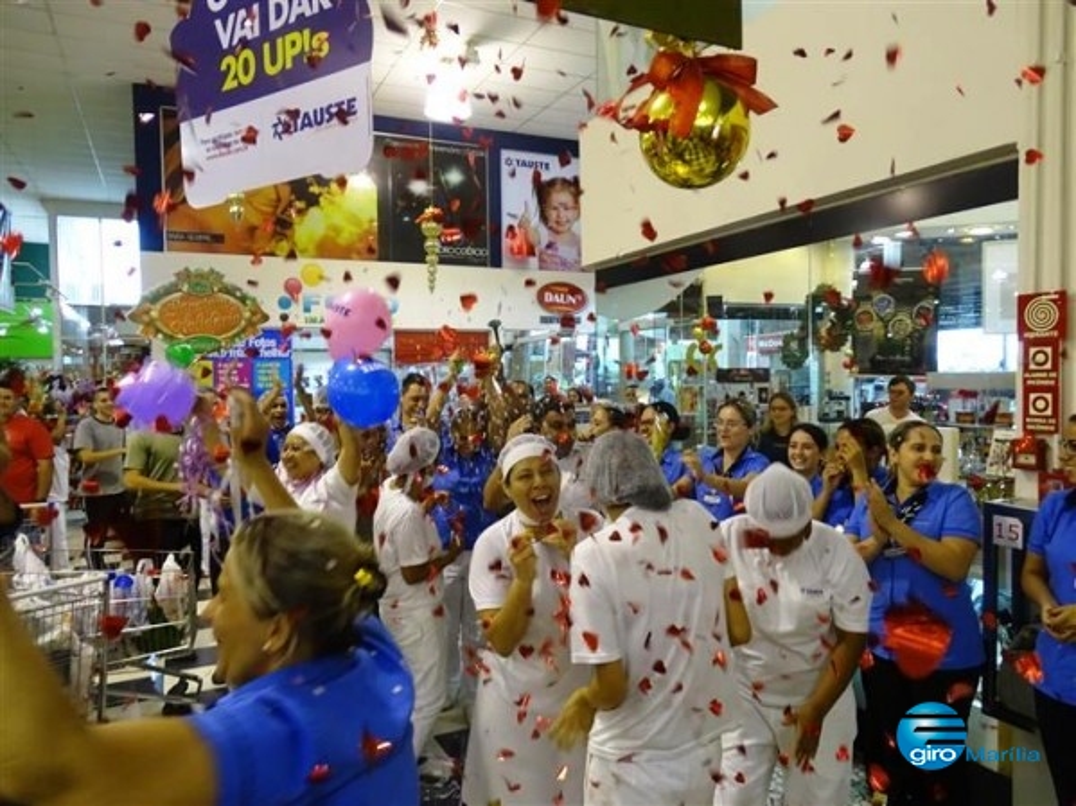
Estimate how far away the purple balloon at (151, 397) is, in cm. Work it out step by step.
Edge pixels: (116, 397), (196, 396)
True size: about 27.1 cm
Size in pixels = sqrt((196 - 116)^2 + (397 - 396)^2) = 80 px
Focal length: about 770 px
Distance from the camera = focal length * true size / size in pixels = 770 * 27.1 / 80 = 260.8 cm
